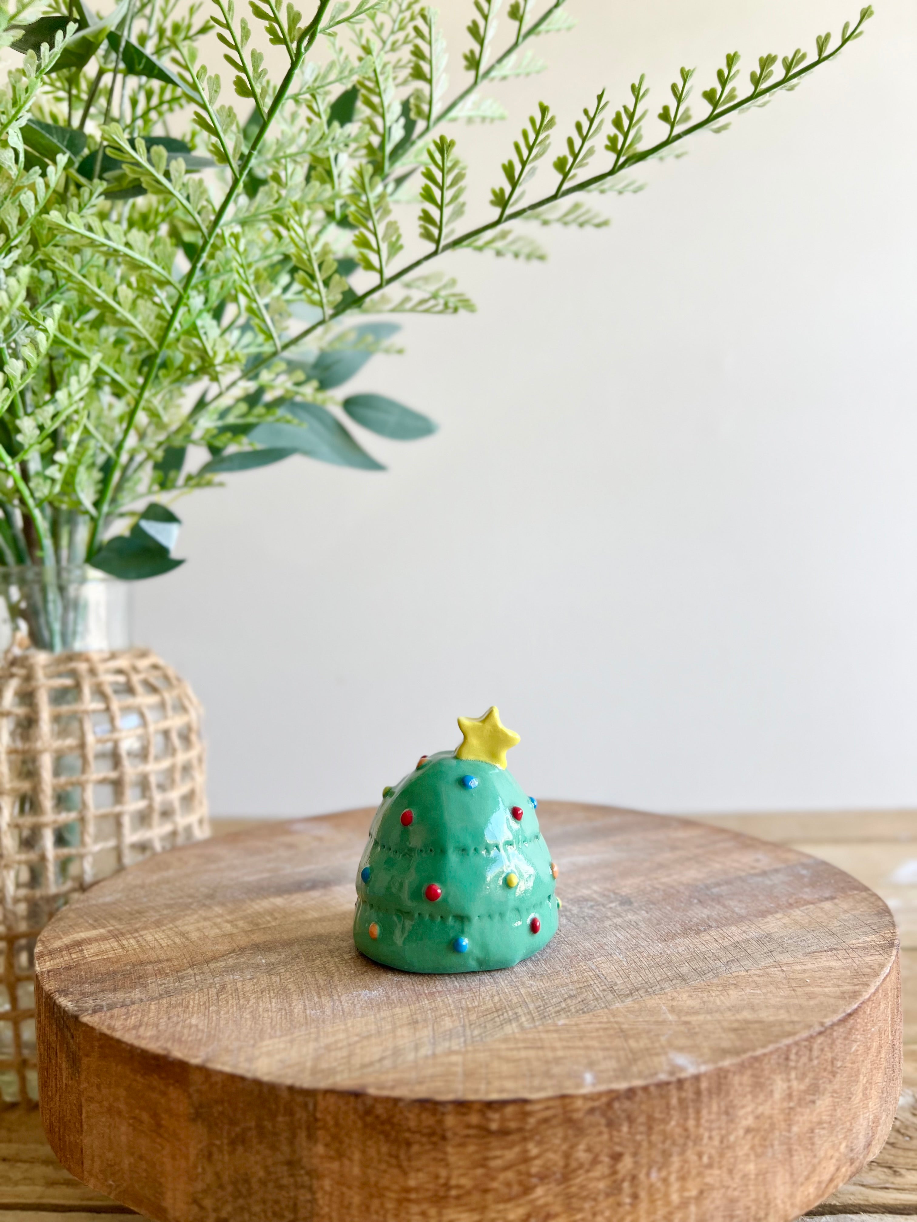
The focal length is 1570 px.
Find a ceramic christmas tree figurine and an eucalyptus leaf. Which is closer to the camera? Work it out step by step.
Ceramic christmas tree figurine: pixel (456, 863), depth ≈ 49.0 cm
Eucalyptus leaf: pixel (316, 438), depth ≈ 65.0 cm
Depths: 49.0 < 65.0
Closer: ceramic christmas tree figurine
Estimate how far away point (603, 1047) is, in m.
0.43
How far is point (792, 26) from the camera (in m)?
0.88
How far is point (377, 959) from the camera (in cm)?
49.1
